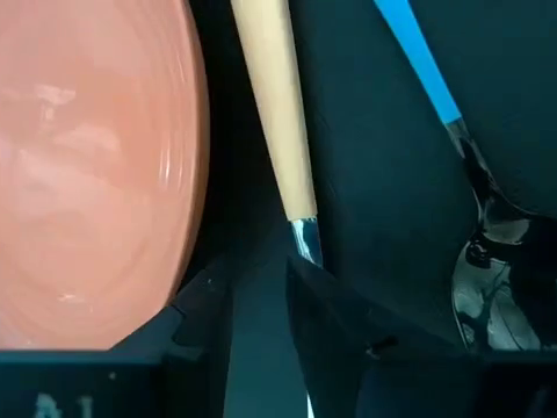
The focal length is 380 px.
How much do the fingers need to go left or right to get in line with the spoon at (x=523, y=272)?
Maybe 2.8 in right.
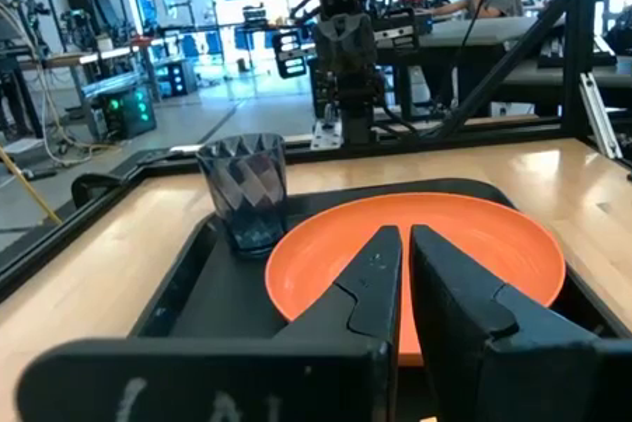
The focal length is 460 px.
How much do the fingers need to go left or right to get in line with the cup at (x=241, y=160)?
Maybe 5.3 in left.
